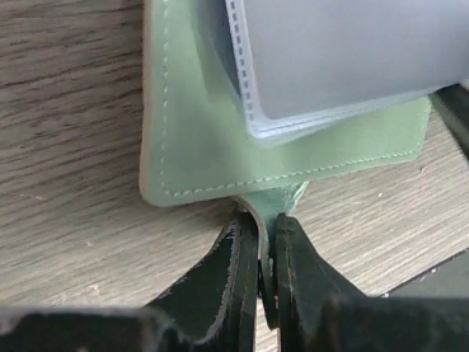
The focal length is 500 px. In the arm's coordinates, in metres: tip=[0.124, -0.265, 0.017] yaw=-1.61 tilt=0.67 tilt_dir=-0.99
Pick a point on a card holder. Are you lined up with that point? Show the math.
Card holder: pixel (192, 142)
Where the gripper would land if lowered straight down: (252, 212)
Offset right in the image: about -0.023 m
Offset up in the image: about 0.036 m
Image right, in the arm's axes = (cos(yaw), sin(yaw)) = (cos(-1.61), sin(-1.61)) = (-0.039, -0.999)
Image up, in the arm's axes = (-sin(yaw), cos(yaw)) = (0.999, -0.039)
Move = offset right * image right + offset up * image up = -0.023 * (-0.039, -0.999) + 0.036 * (0.999, -0.039) = (0.037, 0.022) m
Target = tip + move = (0.124, -0.265) + (0.037, 0.022) = (0.161, -0.243) m
Length of the move = sqrt(0.037^2 + 0.022^2) = 0.043 m
Lined up (within 0.02 m)? 0.043 >= 0.02, so no
